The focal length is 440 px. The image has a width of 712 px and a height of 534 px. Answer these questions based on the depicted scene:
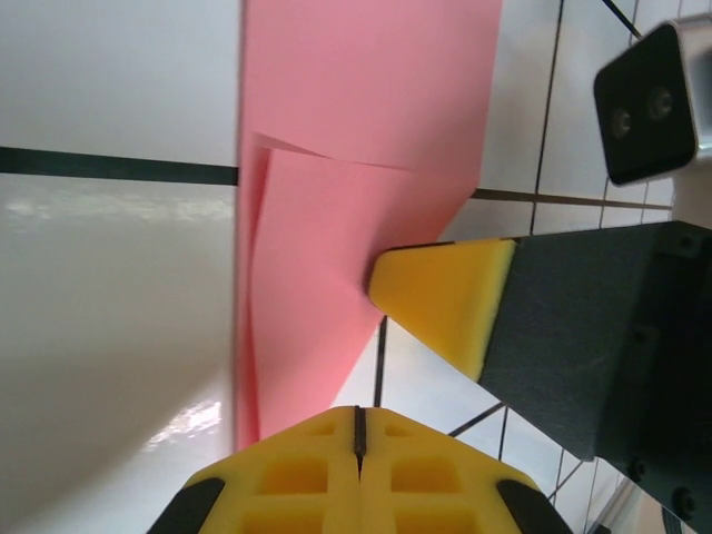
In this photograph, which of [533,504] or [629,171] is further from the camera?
[629,171]

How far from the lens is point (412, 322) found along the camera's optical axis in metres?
0.116

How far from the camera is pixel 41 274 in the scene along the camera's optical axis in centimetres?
7.3

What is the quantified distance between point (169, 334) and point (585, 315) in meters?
0.093

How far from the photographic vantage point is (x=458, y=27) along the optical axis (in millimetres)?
140

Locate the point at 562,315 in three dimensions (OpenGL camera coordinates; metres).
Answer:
(0.049, -0.011, -0.102)

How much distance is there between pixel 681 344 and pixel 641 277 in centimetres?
2.2

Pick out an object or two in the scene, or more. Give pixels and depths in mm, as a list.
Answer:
- paper (334,168): 114 mm

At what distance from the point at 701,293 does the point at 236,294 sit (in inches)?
4.36

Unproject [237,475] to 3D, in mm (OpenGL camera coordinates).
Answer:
(-17, -31, -65)

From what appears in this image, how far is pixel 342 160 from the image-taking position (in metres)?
0.115

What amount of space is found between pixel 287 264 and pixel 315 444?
4.8cm

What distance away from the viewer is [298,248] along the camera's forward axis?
0.364 feet

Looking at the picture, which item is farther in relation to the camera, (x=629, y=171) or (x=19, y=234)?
(x=629, y=171)

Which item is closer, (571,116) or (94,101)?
(94,101)

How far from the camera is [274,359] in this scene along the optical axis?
0.111 meters

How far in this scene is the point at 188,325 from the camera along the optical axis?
94 millimetres

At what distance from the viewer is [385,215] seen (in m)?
0.130
